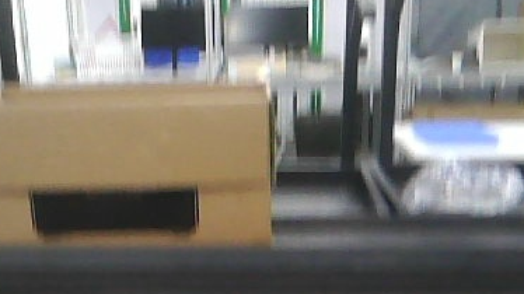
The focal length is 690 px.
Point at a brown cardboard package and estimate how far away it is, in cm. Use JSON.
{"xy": [102, 140], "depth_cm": 99.1}
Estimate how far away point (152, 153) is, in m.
0.995
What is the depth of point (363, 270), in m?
1.005
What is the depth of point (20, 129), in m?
0.989
